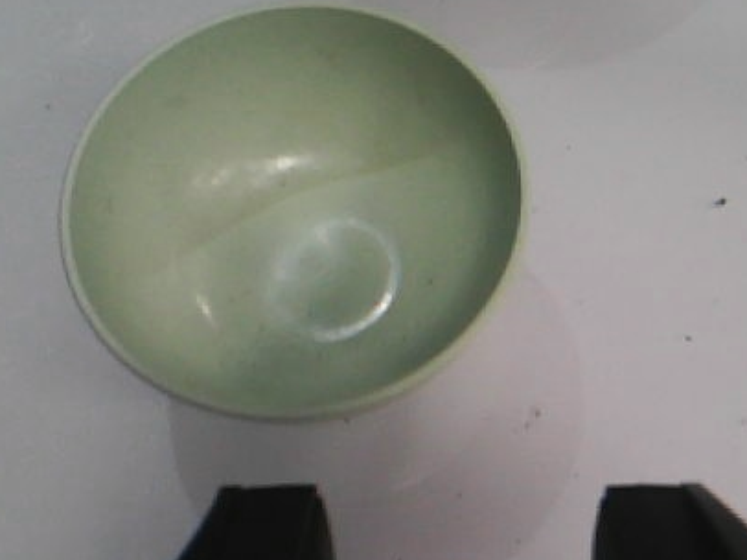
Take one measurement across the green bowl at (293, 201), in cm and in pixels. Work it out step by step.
True span ≈ 13.4 cm
Edges: (63, 212), (521, 212)
Span in the image = 521 − 63 = 458 px
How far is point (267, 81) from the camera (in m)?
0.313
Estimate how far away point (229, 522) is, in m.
0.103
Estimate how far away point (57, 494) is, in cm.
28.7
